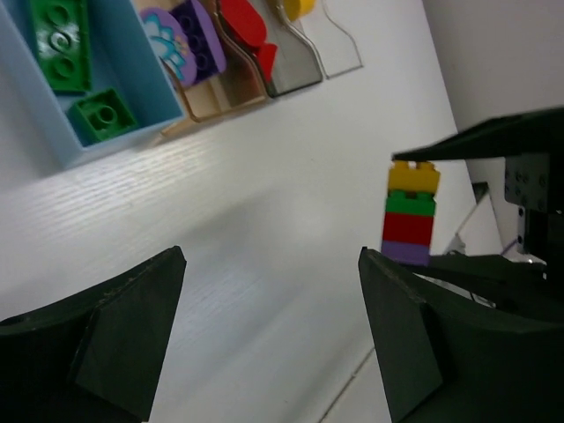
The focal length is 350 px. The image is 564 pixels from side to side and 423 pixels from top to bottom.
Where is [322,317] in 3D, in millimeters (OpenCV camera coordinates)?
(45, 128, 417)

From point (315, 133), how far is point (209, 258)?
0.692 ft

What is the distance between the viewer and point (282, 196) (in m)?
0.390

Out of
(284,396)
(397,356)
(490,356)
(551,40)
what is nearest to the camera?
(490,356)

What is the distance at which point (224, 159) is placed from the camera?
34.3 centimetres

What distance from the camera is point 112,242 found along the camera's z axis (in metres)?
0.269

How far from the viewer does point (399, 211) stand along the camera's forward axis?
0.223 meters

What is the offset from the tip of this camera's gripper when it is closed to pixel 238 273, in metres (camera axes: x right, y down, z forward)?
(-0.040, 0.043, 0.195)

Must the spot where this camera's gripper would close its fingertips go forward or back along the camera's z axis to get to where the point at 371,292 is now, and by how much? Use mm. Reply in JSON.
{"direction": "back", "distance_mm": 21}

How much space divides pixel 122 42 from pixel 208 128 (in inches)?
4.18

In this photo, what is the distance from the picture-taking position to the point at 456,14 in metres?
0.681

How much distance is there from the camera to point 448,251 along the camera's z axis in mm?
644

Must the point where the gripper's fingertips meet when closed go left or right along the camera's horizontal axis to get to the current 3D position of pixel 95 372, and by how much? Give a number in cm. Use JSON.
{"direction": "left", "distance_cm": 3.8}

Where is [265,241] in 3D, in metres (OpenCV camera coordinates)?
(-0.021, 0.032, 0.369)

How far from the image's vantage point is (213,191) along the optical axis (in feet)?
1.091

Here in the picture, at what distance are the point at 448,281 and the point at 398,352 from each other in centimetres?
14.7

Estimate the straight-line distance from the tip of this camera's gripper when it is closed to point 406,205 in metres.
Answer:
0.113

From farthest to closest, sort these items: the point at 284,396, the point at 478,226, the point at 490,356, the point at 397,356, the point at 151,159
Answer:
the point at 478,226 → the point at 284,396 → the point at 151,159 → the point at 397,356 → the point at 490,356

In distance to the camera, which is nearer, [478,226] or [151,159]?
[151,159]

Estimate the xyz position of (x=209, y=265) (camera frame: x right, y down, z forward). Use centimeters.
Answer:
(-7.1, 5.0, 32.4)

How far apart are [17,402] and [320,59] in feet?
1.513

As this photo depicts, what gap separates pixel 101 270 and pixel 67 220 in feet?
0.147

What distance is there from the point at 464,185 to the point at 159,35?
67.2cm

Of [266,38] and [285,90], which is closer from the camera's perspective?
[266,38]

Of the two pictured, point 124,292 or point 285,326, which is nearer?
point 124,292

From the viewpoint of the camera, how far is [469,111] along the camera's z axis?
744 mm

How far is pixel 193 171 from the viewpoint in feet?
1.050
